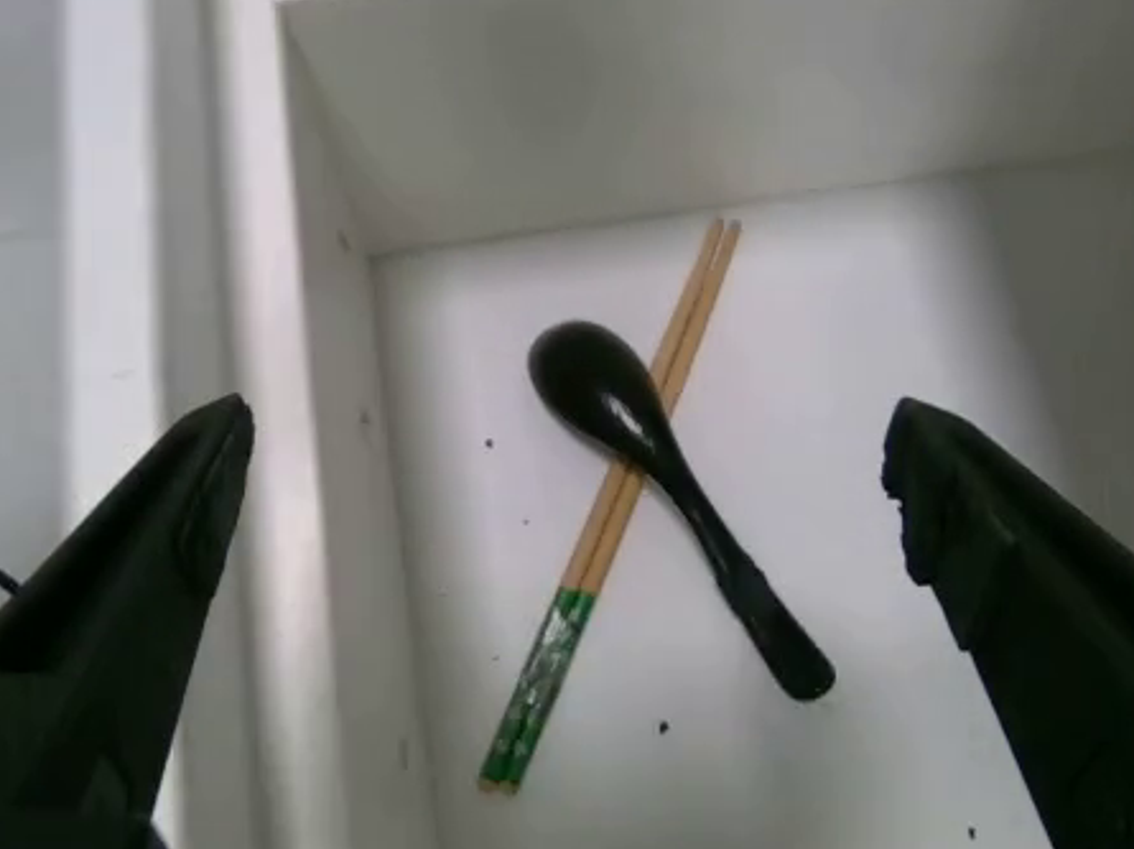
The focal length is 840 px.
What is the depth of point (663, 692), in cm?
27.1
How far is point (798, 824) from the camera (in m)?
0.25
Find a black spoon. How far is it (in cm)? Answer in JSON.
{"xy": [589, 378], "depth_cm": 28.2}
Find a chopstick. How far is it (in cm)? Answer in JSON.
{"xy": [584, 574], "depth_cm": 28.4}
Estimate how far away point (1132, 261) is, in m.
0.28
